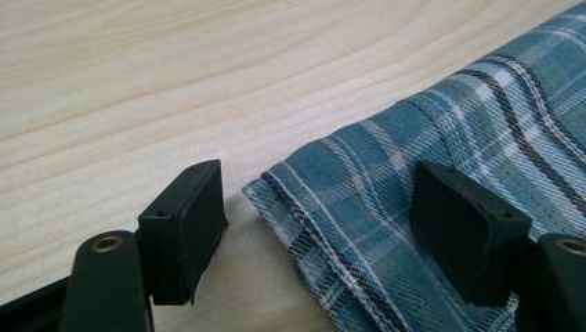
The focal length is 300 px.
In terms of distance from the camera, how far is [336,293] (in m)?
0.08

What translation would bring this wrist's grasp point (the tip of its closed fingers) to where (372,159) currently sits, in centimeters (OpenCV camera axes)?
(1.7, -1.0, -1.2)

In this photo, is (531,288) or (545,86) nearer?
(531,288)

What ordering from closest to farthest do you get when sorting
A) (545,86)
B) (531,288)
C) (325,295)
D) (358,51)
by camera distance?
(531,288)
(325,295)
(545,86)
(358,51)

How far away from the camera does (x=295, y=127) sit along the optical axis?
0.12m

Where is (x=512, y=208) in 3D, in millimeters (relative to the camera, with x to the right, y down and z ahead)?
(49, 9, 67)

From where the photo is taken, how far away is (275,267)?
0.11 metres

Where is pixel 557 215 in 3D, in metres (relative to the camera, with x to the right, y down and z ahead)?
(0.079, 0.015, 0.089)

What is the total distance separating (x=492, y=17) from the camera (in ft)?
0.50

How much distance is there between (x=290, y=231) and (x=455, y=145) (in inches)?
2.25

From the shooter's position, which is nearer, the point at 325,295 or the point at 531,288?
the point at 531,288

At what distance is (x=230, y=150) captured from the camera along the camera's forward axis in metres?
0.12

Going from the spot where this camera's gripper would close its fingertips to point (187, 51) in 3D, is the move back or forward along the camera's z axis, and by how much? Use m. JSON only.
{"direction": "forward", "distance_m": 0.027}

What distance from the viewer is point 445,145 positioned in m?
0.09

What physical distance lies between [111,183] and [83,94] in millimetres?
49

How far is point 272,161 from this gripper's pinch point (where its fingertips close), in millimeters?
20

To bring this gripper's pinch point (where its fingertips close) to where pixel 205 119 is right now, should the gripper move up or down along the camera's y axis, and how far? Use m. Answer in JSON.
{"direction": "up", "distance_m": 0.027}

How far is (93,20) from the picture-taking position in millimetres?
151

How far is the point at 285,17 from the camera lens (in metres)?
0.15

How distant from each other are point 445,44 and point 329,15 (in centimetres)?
5.9

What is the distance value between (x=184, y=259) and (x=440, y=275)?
68mm

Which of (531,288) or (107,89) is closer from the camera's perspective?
(531,288)

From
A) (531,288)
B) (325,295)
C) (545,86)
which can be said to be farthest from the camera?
(545,86)

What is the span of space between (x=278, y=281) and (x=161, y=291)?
0.154 feet

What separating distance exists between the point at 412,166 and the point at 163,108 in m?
0.10

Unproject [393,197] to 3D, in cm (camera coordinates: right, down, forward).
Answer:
(3.0, 0.9, 9.0)

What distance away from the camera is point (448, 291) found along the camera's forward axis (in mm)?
81
